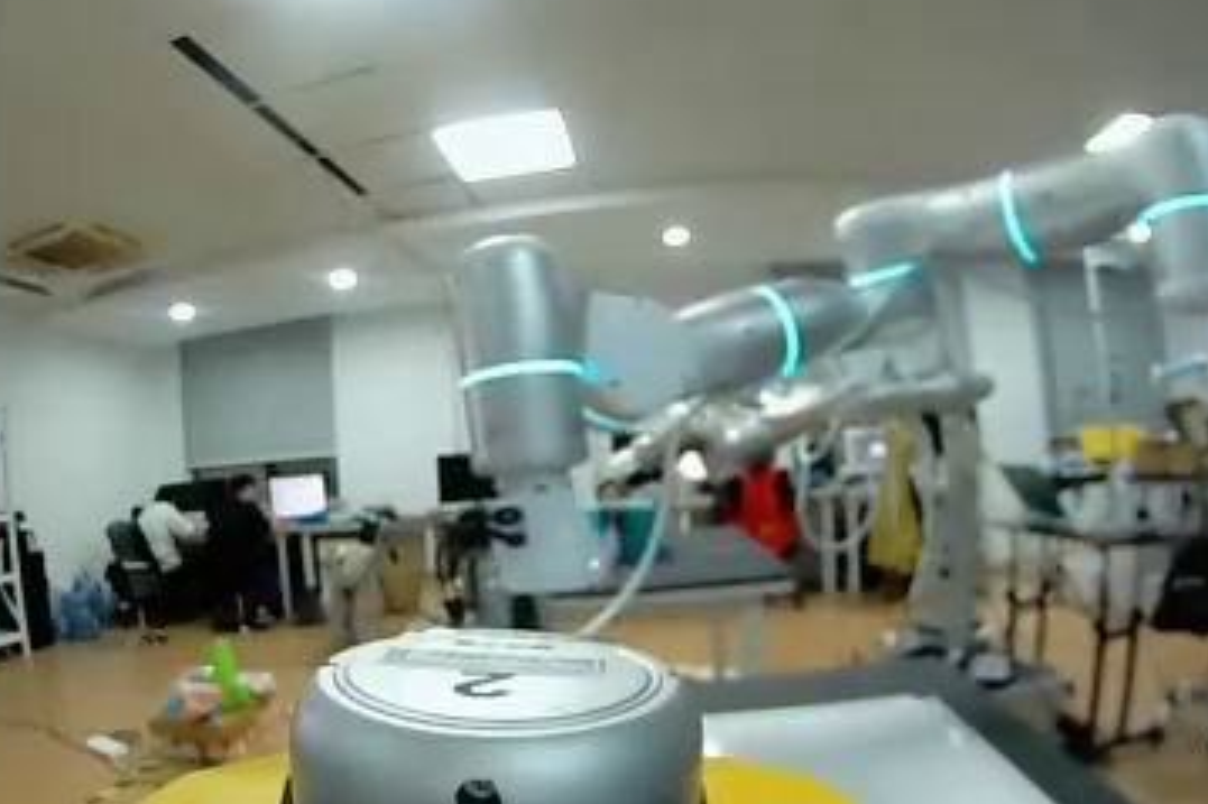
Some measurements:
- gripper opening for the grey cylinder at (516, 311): 9 centimetres.
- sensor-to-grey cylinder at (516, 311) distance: 55 centimetres.
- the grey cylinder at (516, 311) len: 19 centimetres.
